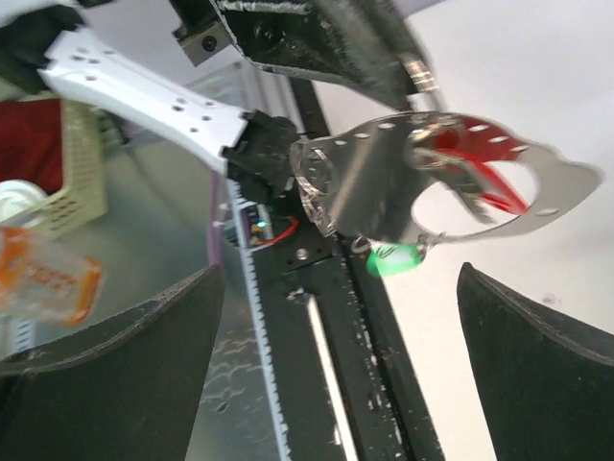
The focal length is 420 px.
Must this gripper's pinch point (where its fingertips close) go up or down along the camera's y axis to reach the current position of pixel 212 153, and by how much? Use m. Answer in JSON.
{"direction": "up", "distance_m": 0.096}

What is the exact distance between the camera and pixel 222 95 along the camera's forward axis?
708 mm

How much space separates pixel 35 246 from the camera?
0.522 m

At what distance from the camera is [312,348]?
47.3cm

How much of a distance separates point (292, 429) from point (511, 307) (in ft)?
1.311

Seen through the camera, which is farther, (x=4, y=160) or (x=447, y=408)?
(x=4, y=160)

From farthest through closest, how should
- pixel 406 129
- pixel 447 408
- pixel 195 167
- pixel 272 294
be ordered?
pixel 195 167 > pixel 272 294 > pixel 447 408 > pixel 406 129

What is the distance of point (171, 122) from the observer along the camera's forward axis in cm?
43.3

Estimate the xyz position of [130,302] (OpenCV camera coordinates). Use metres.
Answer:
(-0.240, 0.098, 0.589)

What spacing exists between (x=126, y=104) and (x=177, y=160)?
24.9cm

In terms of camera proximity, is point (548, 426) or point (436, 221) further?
point (436, 221)

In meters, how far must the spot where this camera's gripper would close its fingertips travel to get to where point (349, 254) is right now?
0.369

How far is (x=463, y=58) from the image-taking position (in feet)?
1.888

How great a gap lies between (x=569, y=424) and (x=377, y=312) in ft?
1.326

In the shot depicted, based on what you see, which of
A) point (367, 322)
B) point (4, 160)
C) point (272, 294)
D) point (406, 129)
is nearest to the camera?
point (406, 129)

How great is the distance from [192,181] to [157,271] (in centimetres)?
14.4

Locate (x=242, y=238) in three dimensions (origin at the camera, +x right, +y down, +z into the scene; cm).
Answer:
(-8.6, 1.1, 57.0)

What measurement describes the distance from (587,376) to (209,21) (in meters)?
0.165

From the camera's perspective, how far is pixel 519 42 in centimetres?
55.4

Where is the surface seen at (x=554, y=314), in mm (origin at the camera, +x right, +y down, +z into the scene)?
(60, 21, 96)

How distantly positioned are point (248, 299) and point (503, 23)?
20.90 inches

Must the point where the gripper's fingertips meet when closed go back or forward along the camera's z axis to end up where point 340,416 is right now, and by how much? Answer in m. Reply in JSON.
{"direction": "forward", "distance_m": 0.284}

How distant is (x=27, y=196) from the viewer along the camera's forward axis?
26.09 inches

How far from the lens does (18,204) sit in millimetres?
660

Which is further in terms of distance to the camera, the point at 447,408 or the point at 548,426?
the point at 447,408

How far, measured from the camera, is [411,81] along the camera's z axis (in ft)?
0.347

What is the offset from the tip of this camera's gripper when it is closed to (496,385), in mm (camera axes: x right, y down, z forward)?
(40, 26, -40)
